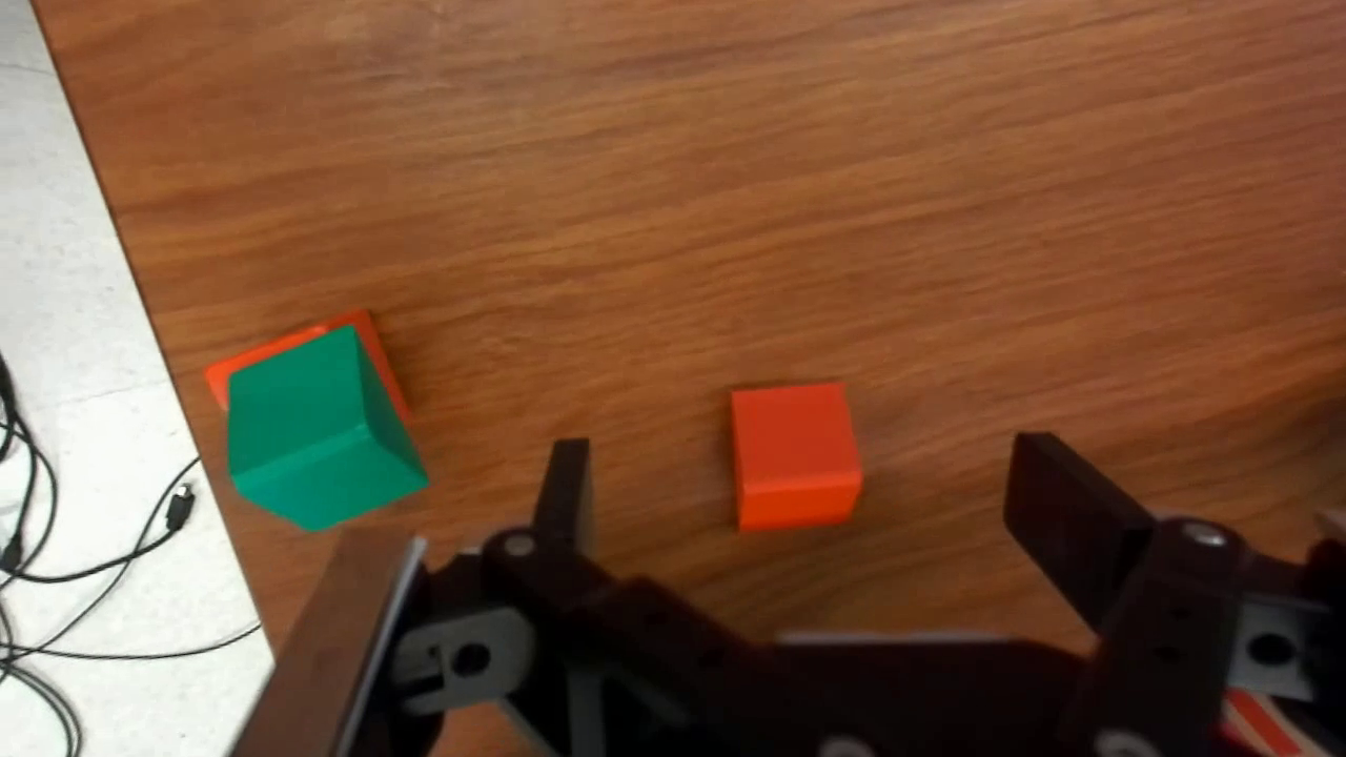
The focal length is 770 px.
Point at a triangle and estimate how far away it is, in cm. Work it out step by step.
Pixel: (796, 441)
Edge pixels: (791, 386), (802, 526)
Size in the image = √((802 - 791)² + (526 - 386)²) = 140 px
Real size ≈ 3.8 cm
Depth = focal length × real size / size in the image = 770 × 3.8 / 140 = 20.9 cm
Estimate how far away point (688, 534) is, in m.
0.208
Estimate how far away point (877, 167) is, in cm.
18.6
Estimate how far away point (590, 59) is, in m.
0.179
